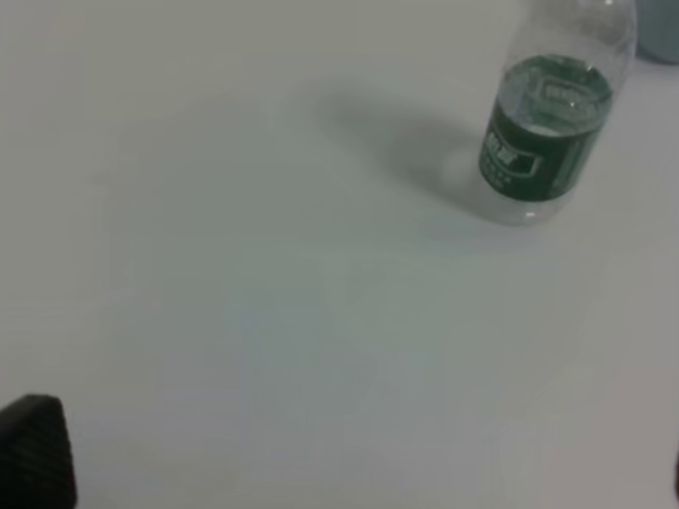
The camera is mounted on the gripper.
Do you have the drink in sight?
Yes
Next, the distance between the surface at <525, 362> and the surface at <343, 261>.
10.9 cm
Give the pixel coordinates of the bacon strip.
I can't spot any bacon strip.
